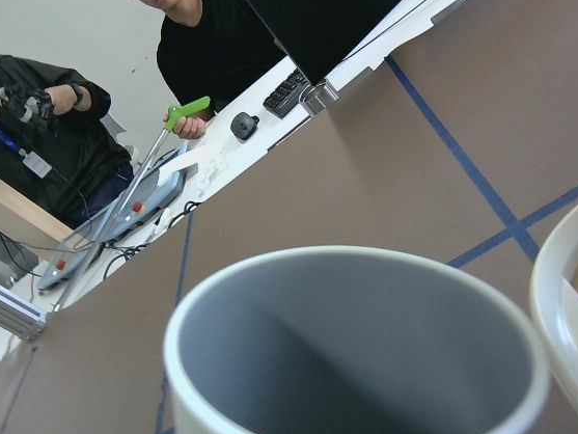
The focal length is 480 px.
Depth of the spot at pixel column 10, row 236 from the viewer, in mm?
approximately 1535 mm
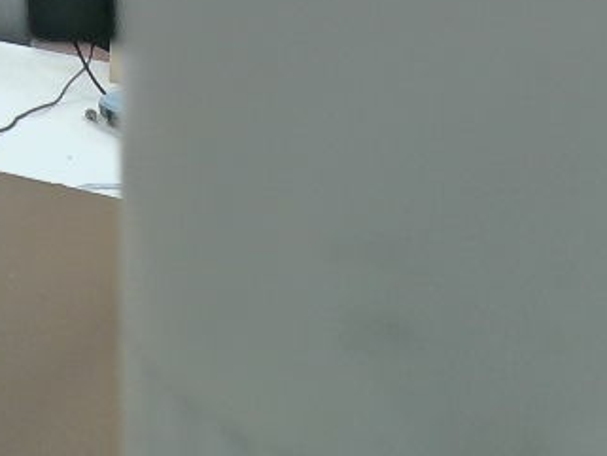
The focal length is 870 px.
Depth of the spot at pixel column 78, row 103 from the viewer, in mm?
approximately 1182 mm
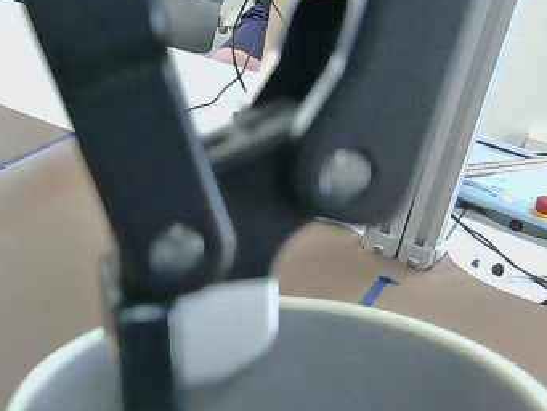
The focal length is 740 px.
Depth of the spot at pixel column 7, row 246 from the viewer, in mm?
approximately 617 mm
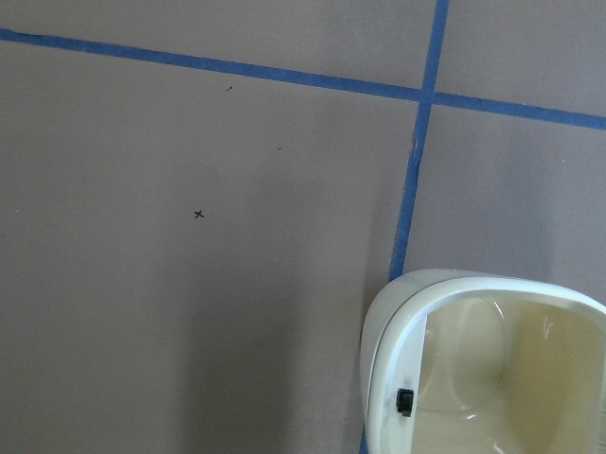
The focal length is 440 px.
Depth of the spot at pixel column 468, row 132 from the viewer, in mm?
approximately 354 mm
